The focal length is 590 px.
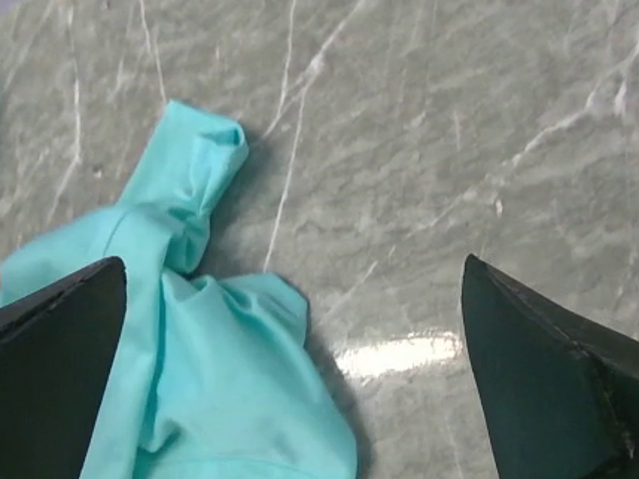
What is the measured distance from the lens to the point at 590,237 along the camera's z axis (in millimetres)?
322

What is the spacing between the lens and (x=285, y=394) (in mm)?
347

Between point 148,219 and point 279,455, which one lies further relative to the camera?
point 148,219

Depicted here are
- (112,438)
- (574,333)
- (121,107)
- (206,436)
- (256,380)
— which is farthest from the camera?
(121,107)

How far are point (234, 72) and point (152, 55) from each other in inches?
4.32

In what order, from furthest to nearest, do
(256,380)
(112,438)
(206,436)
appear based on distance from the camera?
(112,438)
(206,436)
(256,380)

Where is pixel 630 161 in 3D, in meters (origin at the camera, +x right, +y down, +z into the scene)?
(0.172, -0.043, 0.321)

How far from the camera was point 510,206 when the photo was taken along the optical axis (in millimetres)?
347

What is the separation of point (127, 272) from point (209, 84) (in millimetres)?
187

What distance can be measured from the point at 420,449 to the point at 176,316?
0.544 feet

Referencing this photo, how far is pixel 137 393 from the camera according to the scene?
0.396 meters

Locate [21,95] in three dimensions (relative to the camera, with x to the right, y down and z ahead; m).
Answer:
(-0.331, -0.159, 0.631)

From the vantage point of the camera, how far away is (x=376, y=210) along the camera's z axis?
38.9 centimetres

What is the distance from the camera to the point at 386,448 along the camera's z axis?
347 mm

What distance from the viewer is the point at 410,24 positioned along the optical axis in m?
0.413

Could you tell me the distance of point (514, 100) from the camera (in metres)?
0.362

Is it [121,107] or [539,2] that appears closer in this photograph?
[539,2]

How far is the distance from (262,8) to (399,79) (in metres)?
0.159

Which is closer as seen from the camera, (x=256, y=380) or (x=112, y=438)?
(x=256, y=380)

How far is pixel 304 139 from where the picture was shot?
1.416 ft

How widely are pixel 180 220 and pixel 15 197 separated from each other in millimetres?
268

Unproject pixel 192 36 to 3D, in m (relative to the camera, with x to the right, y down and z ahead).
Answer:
(-0.116, -0.186, 0.521)

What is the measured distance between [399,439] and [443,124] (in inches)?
7.77
